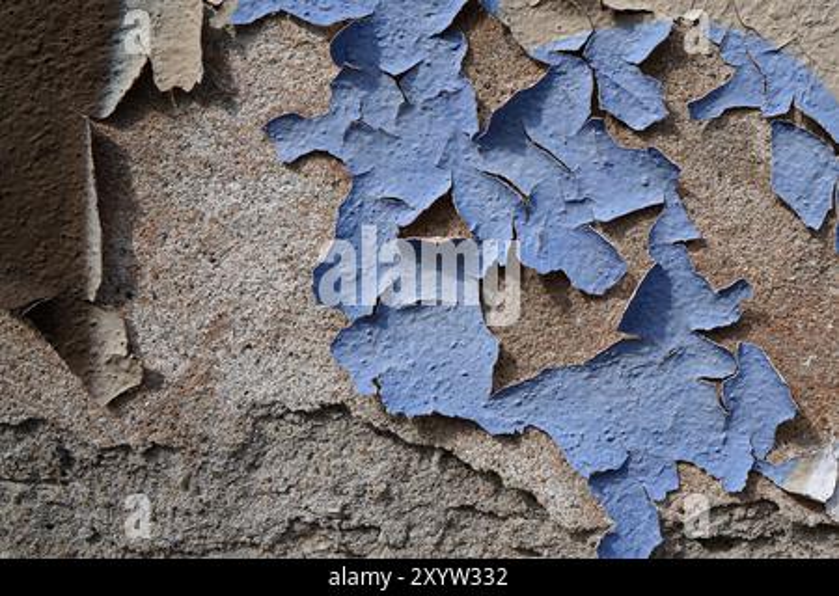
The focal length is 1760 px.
The depth of the curled paint chip at pixel (90, 345) is 62.1 cm.
From the viewpoint of this photo, pixel (435, 341) is 61.5 cm away.
The range from the camera to pixel (442, 392) is 61.5 cm.
The distance from the camera to pixel (269, 155) comes out to 61.6 cm.
Pixel (340, 399) and the curled paint chip at pixel (90, 345) sit about 9.1 cm from each other.
The picture puts pixel (340, 399) at a depth of 62.0 cm.
